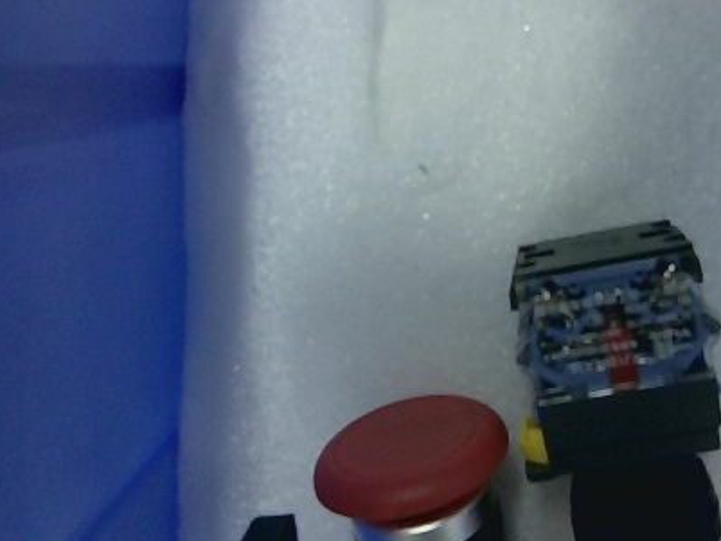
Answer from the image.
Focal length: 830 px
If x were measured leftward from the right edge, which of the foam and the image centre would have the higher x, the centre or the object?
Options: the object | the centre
the centre
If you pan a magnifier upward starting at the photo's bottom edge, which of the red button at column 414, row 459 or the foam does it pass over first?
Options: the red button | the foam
the red button
